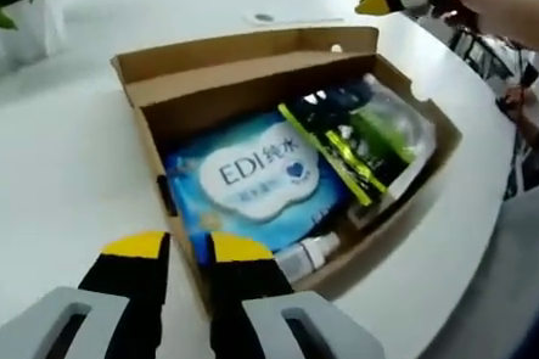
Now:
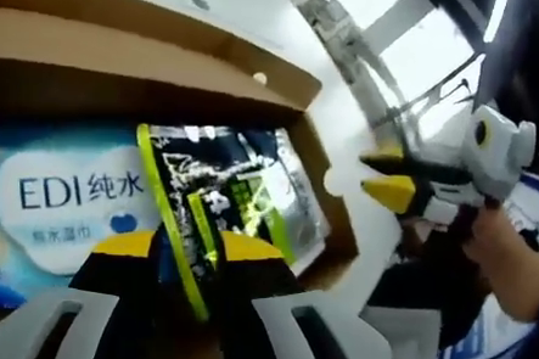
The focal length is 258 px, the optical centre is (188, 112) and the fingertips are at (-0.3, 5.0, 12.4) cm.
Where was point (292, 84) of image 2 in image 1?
[358, 40]
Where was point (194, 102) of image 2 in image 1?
[302, 78]
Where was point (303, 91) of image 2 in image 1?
[368, 41]
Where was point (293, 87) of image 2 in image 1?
[360, 42]
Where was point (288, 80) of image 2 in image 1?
[354, 39]
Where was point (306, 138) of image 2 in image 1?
[385, 71]
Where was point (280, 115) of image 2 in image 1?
[361, 64]
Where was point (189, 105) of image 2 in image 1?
[300, 81]
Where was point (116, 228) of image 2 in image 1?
[292, 173]
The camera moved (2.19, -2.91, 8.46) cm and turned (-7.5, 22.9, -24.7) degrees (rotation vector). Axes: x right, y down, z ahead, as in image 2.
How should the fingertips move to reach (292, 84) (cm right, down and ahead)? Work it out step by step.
Match in image 1: (358, 40)
Lens distortion: too large to triangulate
Depth ≈ 26.6 cm
Right of the camera ≈ 11.5 cm
Down from the camera ≈ -3.0 cm
From the fingertips = (right, down, depth) − fingertips = (11.5, -3.0, 26.6) − (-0.3, 5.0, 12.4) = (11.8, -8.0, 14.2) cm
Would the fingertips close on that exact spot? no
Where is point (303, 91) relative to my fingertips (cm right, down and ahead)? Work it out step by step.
Match in image 1: (368, 41)
Lens distortion: too large to triangulate
Depth ≈ 25.4 cm
Right of the camera ≈ 12.2 cm
Down from the camera ≈ -2.2 cm
From the fingertips = (right, down, depth) − fingertips = (12.2, -2.2, 25.4) − (-0.3, 5.0, 12.4) = (12.5, -7.2, 13.0) cm
Would the fingertips close on that exact spot? no
